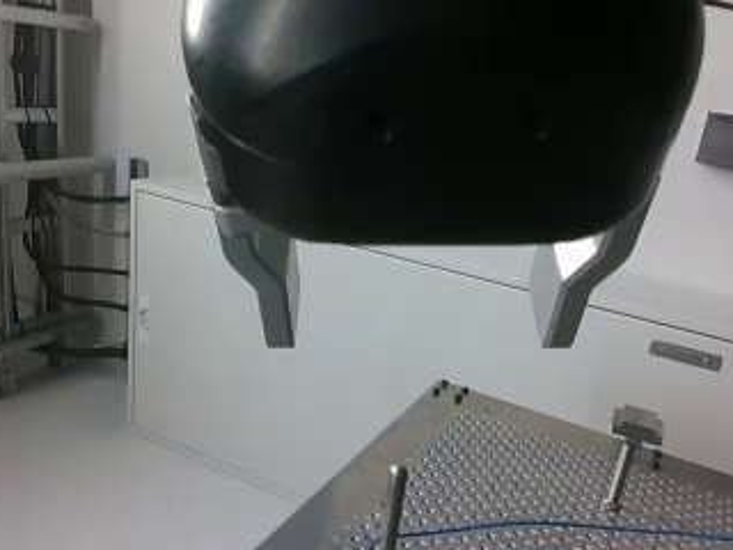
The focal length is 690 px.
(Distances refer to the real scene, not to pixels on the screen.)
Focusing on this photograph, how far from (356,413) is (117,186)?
1.02m

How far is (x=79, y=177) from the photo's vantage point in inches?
81.39

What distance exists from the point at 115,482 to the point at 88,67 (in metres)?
1.16

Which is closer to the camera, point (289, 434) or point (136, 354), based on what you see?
point (289, 434)

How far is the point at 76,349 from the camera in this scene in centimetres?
214.8

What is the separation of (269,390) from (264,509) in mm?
289

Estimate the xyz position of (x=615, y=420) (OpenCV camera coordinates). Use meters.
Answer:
(0.233, 0.137, 0.650)

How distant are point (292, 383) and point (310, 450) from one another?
171 millimetres

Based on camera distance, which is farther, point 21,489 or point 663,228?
point 21,489

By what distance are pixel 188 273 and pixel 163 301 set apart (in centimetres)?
12.2

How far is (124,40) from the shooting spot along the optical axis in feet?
6.36

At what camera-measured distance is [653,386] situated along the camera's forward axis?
1265mm

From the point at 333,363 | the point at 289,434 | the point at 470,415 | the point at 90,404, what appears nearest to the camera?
the point at 470,415

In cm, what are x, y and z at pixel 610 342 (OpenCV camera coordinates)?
(45.1, 12.5, 128.6)

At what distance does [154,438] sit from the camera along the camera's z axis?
1903 millimetres

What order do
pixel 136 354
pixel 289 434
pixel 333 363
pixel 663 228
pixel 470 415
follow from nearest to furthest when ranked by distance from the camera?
pixel 470 415
pixel 663 228
pixel 333 363
pixel 289 434
pixel 136 354

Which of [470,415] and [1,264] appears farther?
[1,264]

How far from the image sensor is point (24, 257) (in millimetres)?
2049

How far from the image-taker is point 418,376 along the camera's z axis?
149.0cm

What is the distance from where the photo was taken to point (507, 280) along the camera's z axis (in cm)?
136.0

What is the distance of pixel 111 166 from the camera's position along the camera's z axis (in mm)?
2033

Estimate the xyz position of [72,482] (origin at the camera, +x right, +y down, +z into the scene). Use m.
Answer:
(-0.712, 0.502, 1.677)

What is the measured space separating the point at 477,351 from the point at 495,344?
0.142 feet
